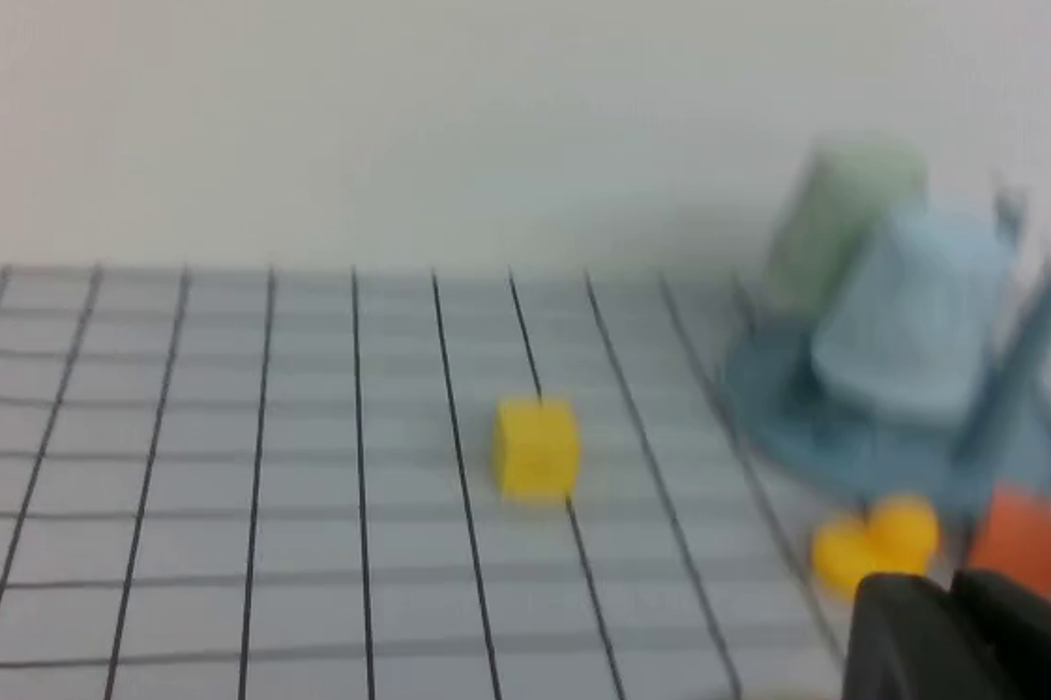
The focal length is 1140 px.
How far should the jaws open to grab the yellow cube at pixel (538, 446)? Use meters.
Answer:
0.041 meters
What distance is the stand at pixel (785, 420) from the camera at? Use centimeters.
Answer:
63.3 centimeters
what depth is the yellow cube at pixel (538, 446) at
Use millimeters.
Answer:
527 millimeters
